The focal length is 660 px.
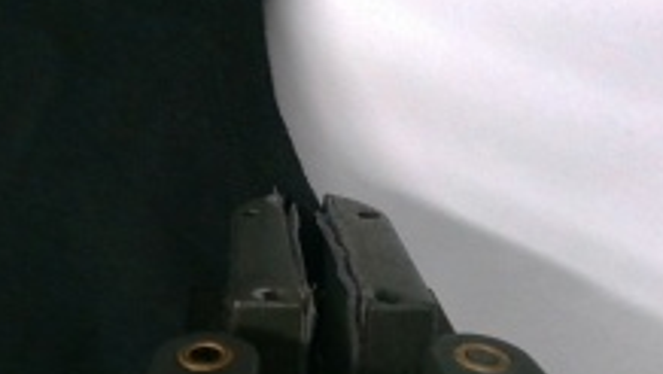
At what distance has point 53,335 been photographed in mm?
131

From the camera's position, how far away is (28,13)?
16.4cm

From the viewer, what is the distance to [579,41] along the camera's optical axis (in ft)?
0.469

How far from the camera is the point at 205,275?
0.115m

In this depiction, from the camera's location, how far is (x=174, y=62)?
152mm

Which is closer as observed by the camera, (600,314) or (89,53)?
(600,314)

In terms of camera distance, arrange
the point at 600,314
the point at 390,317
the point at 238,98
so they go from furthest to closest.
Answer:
the point at 238,98 → the point at 600,314 → the point at 390,317

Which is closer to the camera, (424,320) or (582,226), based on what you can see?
(424,320)

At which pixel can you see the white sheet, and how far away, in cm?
(597,65), 14.0 cm

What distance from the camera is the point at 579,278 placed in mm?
125

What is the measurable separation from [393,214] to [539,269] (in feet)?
0.093

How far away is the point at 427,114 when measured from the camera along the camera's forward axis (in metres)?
0.142

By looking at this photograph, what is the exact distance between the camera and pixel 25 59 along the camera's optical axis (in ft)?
0.522

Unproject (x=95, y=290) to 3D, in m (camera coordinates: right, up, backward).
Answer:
(-0.050, -0.022, -0.133)

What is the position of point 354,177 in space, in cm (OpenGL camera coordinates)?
(0.4, 0.2, -13.8)

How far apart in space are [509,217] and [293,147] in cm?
4.5

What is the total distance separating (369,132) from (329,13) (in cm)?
3.2

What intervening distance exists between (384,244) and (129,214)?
0.069 meters
